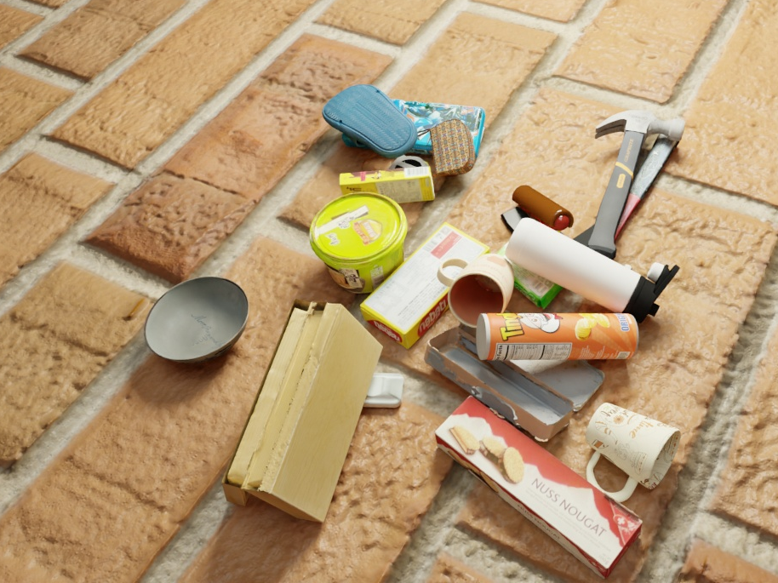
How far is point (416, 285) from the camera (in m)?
1.151
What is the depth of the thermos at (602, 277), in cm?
111.5
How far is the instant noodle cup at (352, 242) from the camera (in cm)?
119.1
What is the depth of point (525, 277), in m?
1.158
